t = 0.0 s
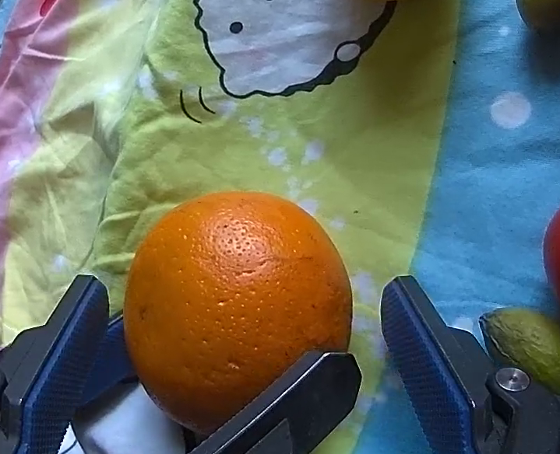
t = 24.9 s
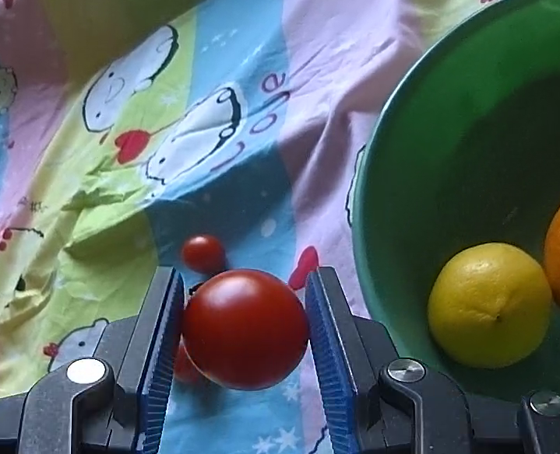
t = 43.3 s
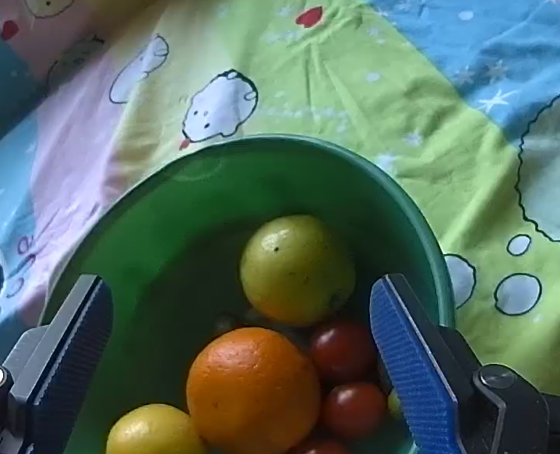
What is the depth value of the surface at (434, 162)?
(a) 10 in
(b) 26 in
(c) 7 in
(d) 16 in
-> a
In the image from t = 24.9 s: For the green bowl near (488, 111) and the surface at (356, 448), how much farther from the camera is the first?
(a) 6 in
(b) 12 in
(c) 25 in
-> a
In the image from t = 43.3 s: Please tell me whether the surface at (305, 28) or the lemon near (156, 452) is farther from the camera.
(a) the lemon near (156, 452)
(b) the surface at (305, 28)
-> b
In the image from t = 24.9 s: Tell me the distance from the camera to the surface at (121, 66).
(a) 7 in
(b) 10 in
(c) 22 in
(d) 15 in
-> c
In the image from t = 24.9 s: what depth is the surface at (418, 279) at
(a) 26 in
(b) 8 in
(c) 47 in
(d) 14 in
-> b
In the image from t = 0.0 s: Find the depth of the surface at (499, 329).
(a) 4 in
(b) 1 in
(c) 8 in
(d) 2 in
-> a
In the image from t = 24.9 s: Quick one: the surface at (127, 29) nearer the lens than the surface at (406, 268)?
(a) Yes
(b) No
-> b
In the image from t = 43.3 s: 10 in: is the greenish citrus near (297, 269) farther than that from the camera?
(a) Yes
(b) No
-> b
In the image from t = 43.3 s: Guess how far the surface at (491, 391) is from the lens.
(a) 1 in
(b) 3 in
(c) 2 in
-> b
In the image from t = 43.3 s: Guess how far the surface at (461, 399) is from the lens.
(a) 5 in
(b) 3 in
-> b
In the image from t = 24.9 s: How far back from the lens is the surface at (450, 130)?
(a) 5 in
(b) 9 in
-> b
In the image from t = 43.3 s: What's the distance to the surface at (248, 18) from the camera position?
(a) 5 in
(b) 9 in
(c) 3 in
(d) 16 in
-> d
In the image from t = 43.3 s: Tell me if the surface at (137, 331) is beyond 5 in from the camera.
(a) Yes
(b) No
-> a
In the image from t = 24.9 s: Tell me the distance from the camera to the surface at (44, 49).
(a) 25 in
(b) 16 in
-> a
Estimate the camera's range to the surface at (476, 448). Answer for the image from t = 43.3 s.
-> 3 in
